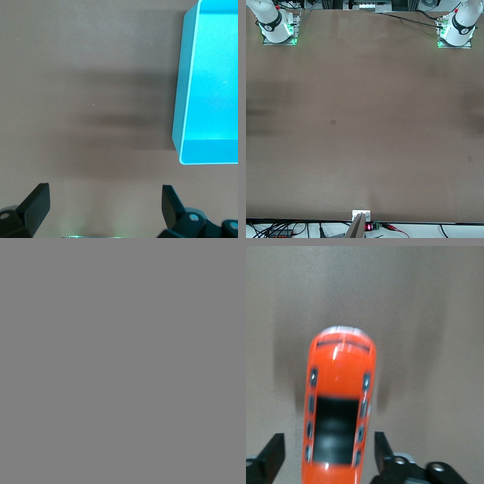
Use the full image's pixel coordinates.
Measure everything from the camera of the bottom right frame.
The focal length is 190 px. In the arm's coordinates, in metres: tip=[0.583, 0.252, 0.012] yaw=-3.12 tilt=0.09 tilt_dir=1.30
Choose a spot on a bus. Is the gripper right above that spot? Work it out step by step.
Bus: at (338, 414)
Going straight down, the gripper lands at: (330, 439)
Offset right in the image ≈ 0.009 m
Offset up in the image ≈ 0.031 m
Image right, in the arm's axes = (cos(yaw), sin(yaw)) = (cos(-3.12), sin(-3.12)) = (-1.000, -0.022)
Image up, in the arm's axes = (-sin(yaw), cos(yaw)) = (0.022, -1.000)
Move = offset right * image right + offset up * image up = 0.009 * (-1.000, -0.022) + 0.031 * (0.022, -1.000) = (-0.008, -0.031) m
Target = tip + move = (0.583, 0.252) + (-0.008, -0.031) = (0.575, 0.221) m
Distance to move = sqrt((-0.008)^2 + (-0.031)^2) = 0.032 m
Lined up (within 0.02 m)? 0.032 >= 0.02, so no
